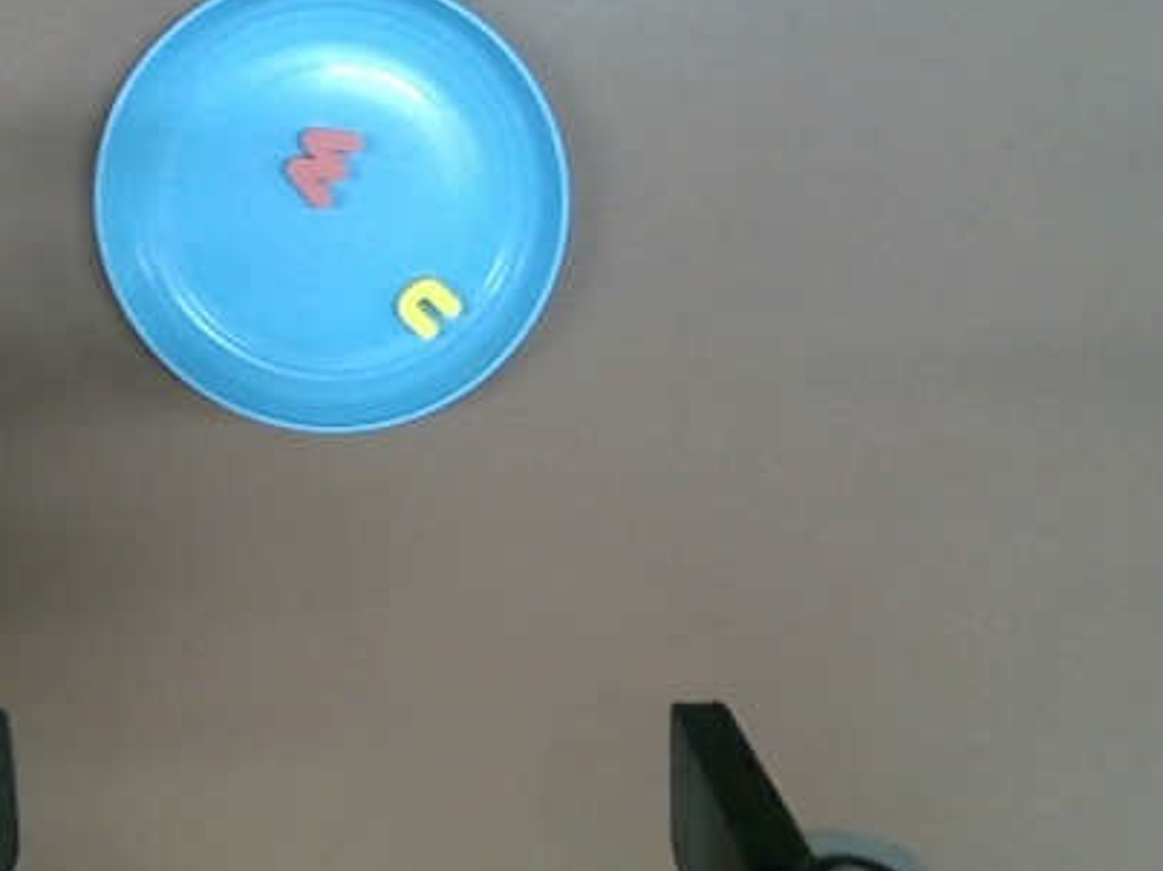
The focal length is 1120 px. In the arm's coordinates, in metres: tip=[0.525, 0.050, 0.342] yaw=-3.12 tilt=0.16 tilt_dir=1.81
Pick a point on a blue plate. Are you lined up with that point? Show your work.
Blue plate: at (333, 188)
Spot straight below the gripper: (359, 247)
Offset right in the picture ≈ -0.010 m
Offset up in the picture ≈ 0.026 m
Picture right, in the arm's axes = (cos(yaw), sin(yaw)) = (cos(-3.12), sin(-3.12)) = (-1.000, -0.022)
Picture up, in the arm's axes = (-sin(yaw), cos(yaw)) = (0.022, -1.000)
Move = offset right × picture right + offset up × picture up = -0.010 × (-1.000, -0.022) + 0.026 × (0.022, -1.000) = (0.011, -0.026) m
Goal = tip + move = (0.525, 0.050) + (0.011, -0.026) = (0.536, 0.024) m
Length of the move = √(0.011² + (-0.026)²) = 0.028 m
Lined up (within 0.02 m)? 0.028 ≥ 0.02, so no
